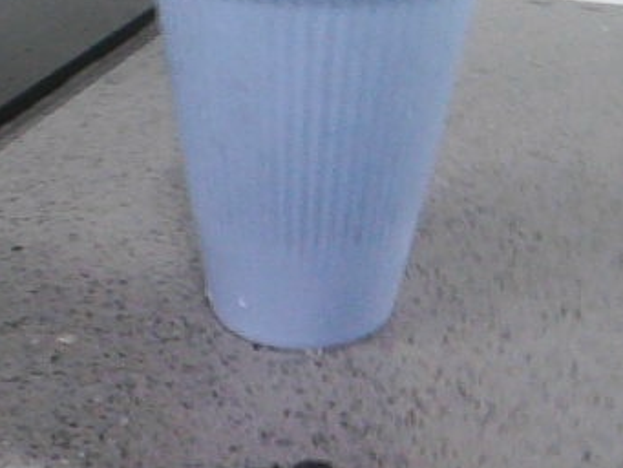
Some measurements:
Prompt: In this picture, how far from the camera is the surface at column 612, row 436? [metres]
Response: Somewhere near 0.222 metres.

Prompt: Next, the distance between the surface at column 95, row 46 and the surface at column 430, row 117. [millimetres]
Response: Estimated: 280 millimetres.

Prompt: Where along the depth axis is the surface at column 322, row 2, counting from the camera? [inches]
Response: Somewhere near 7.1 inches.

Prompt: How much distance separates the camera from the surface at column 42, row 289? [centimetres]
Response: Roughly 26.8 centimetres from the viewpoint.

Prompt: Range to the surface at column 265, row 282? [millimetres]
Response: I'd estimate 235 millimetres.

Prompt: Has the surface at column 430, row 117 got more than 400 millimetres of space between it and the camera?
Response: no

